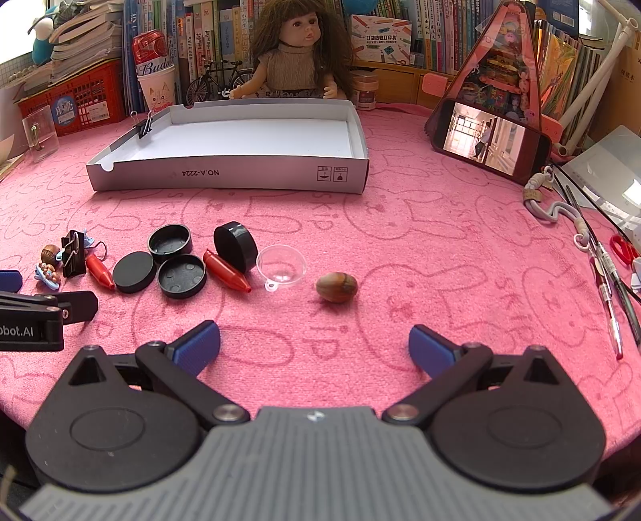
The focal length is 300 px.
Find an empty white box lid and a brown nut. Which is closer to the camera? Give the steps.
Empty white box lid: at (224, 180), depth ≈ 26.1 cm
Brown nut: at (337, 287), depth ≈ 16.9 cm
Comparison: 16.9 < 26.1
Answer: brown nut
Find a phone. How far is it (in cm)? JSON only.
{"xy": [491, 140], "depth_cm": 32.8}
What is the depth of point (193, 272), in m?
0.187
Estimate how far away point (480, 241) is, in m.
0.225
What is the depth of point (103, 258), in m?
0.194
